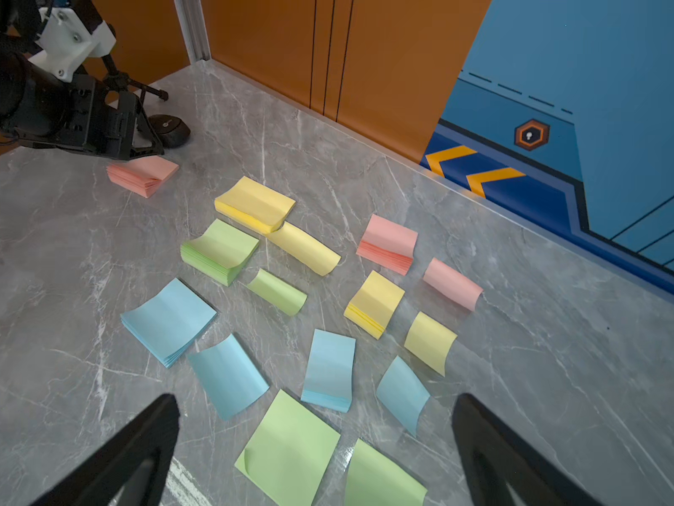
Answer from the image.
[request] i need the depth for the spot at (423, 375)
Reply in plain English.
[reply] The spot at (423, 375) sits about 35 cm away.
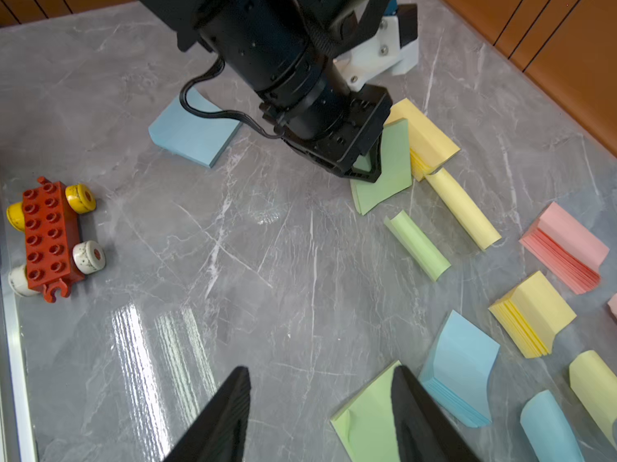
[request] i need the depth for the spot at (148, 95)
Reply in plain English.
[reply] The spot at (148, 95) sits about 37 cm away.
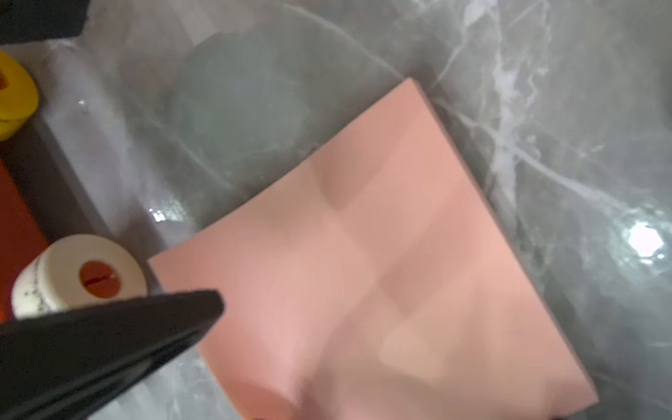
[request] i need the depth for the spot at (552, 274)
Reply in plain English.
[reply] The spot at (552, 274) sits about 9 cm away.
